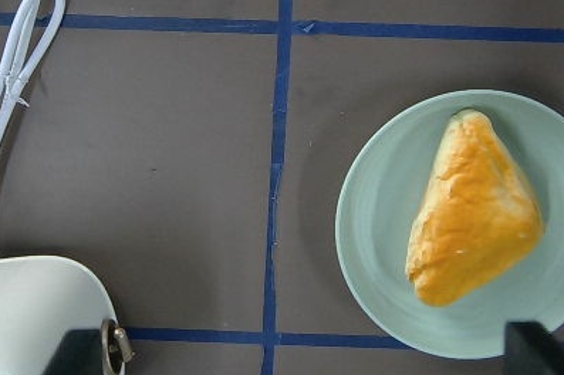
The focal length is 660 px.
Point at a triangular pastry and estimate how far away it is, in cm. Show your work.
Position in the image: (479, 222)
Edges: (410, 239), (519, 167)
Size in pixels = √((519 - 410)² + (239 - 167)²) = 131 px
True size ≈ 9.0 cm
Distance from the camera = focal length · true size / size in pixels = 660 · 9.0 / 131 = 45.3 cm
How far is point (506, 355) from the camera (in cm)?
14.4
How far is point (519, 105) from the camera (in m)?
0.462
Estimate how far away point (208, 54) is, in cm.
48.2
